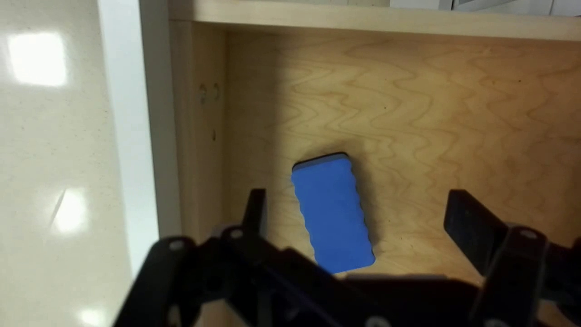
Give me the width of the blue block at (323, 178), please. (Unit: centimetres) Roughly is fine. 5 centimetres.
